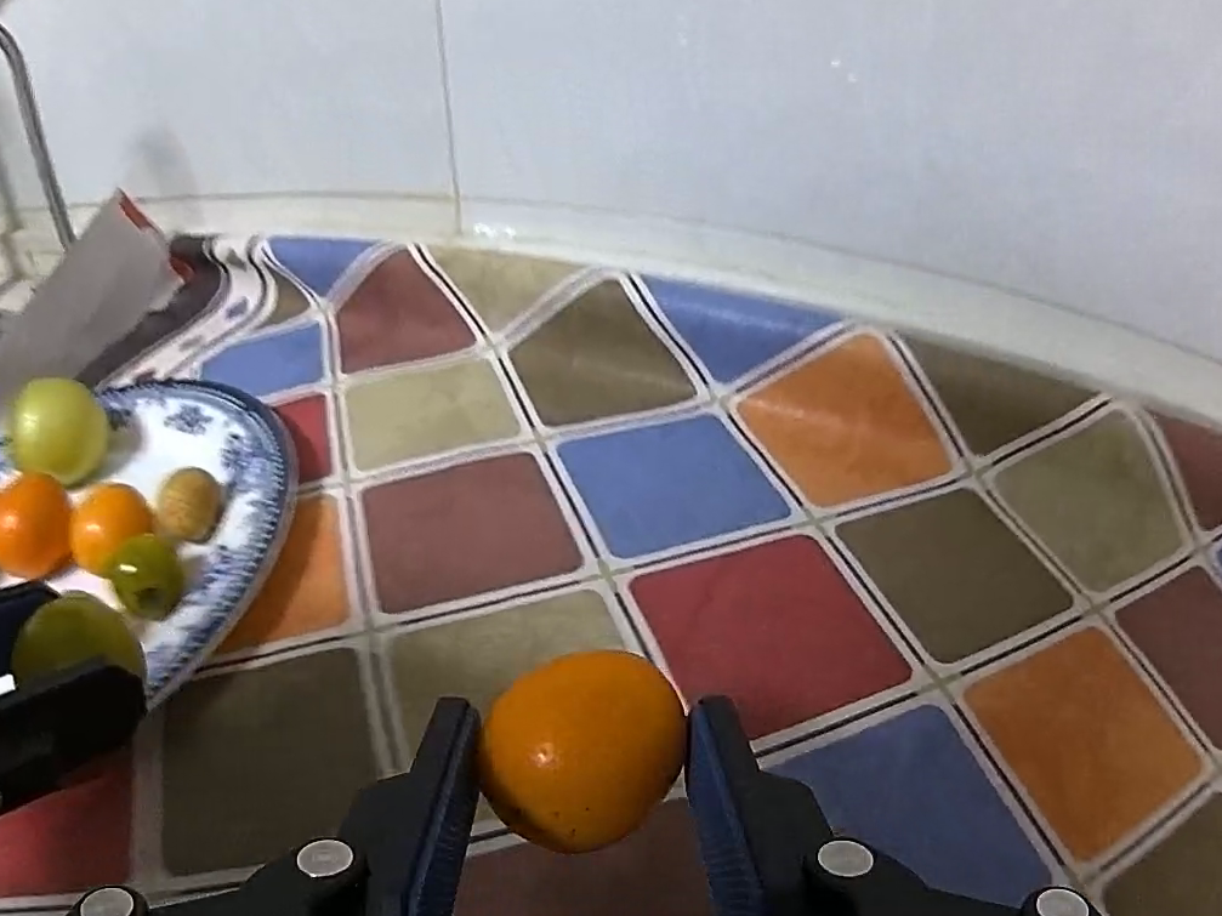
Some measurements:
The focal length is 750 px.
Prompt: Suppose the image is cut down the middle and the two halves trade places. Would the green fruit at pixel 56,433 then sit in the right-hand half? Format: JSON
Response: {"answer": "yes"}

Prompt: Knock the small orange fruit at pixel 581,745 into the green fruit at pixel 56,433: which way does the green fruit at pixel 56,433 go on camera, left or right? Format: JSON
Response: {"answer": "left"}

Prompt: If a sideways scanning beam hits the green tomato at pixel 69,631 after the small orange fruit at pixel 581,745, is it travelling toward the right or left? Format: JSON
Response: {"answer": "left"}

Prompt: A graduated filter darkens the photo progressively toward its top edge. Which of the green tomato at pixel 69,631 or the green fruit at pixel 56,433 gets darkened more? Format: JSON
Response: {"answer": "the green fruit"}

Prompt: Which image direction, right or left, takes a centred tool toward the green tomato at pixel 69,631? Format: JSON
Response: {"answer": "left"}

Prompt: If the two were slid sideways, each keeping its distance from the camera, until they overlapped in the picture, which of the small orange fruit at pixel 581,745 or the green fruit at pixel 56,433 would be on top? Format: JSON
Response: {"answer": "the small orange fruit"}

